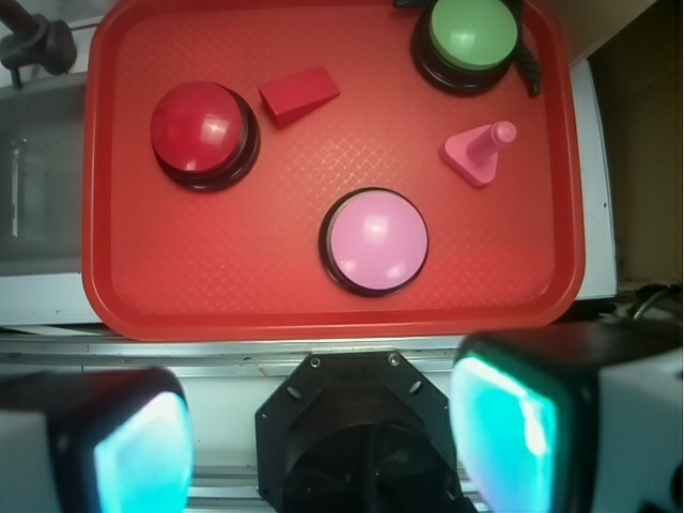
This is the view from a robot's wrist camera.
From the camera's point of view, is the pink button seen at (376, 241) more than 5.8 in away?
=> yes
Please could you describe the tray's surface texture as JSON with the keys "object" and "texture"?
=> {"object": "tray", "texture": "fine raised crisscross pattern"}
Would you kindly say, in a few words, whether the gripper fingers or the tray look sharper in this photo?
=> The tray; the fingers are blurry
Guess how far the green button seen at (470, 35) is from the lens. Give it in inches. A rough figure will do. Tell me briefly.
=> Roughly 10 in from the viewpoint.
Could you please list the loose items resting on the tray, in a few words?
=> Red, pink and green domed buttons, red wedge block, pink triangular piece with a peg
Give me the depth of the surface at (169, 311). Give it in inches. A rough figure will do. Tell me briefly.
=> Depth: 11 in.
